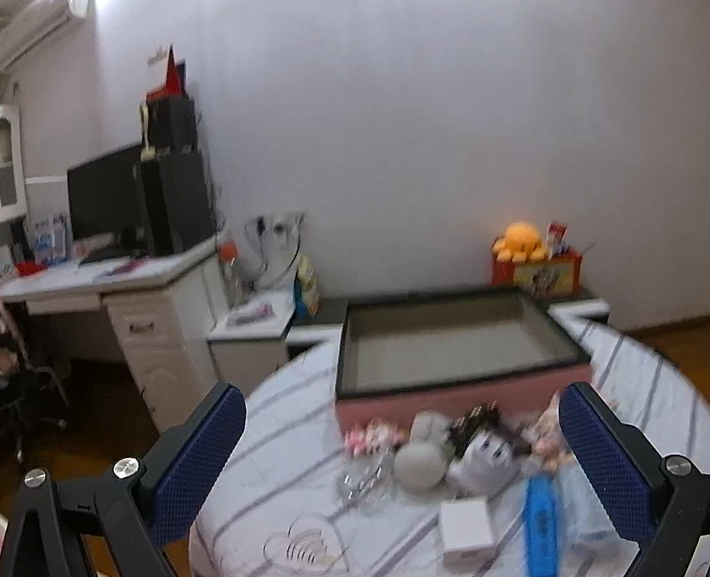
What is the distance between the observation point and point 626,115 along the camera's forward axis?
1.206m

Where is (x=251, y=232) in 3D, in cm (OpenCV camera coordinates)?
(-43.7, -23.0, 154.2)

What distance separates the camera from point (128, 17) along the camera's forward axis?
1.250 metres

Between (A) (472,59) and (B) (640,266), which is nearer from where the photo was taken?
(A) (472,59)

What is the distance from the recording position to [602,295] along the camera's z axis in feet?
4.915

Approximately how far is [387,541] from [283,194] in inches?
55.06

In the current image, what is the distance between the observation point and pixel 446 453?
295 mm

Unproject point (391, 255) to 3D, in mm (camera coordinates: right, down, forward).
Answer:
(146, -135, 1530)

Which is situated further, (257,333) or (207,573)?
(257,333)

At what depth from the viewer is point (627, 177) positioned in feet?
4.270

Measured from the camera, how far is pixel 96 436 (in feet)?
4.586

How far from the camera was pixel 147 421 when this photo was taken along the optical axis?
4.979 ft

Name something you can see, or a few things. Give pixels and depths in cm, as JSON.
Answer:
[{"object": "smooth matt white box", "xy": [466, 533], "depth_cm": 22.5}, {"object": "glossy blue plastic case", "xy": [542, 530], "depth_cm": 21.4}]

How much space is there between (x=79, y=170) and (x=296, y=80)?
1.094 metres

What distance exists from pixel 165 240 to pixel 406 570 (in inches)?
51.37

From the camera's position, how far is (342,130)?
1376 millimetres

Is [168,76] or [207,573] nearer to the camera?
[207,573]

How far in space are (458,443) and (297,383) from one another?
0.812 feet
